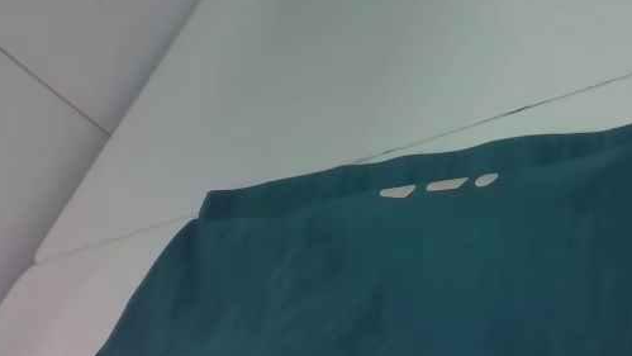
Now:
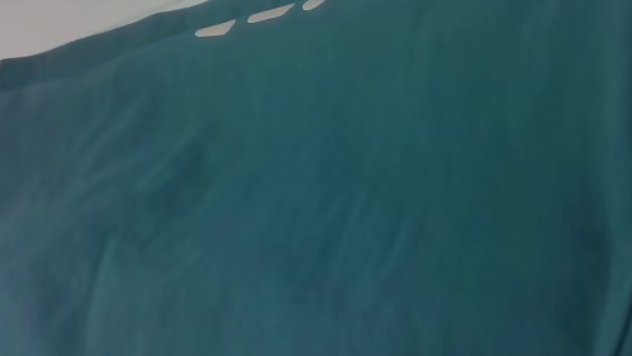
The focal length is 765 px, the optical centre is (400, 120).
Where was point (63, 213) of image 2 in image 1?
[259, 342]
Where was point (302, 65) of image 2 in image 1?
[471, 237]
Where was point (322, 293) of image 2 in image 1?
out of view
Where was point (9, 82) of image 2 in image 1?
[216, 212]
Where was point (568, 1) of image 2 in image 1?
out of view
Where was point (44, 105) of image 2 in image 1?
[246, 238]
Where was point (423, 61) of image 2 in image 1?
[581, 252]
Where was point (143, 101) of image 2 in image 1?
[331, 248]
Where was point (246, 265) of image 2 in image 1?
out of view
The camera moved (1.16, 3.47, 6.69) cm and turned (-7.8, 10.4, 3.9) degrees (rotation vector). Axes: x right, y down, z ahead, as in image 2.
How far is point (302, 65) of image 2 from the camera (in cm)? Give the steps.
Same point in image 1: (471, 237)
Lens distortion: small
Corrected for the turn = (471, 237) rotated by (7.8, -10.4, -3.9) degrees = (336, 131)
Parallax in y = 131 - 65 = 66 px
Pixels from centre = 131 - 120 = 11 px
Depth = (focal length × move down - pixels from centre × move ahead) / parallax = (765 × 3.47 - 11 × 6.69) / 66 = (2654.55 - 73.59) / 66 = 2580.96 / 66 = 39.1 cm
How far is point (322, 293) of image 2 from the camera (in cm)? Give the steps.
Same point in image 1: out of view, so can't triangulate
Depth ≈ 29.2 cm
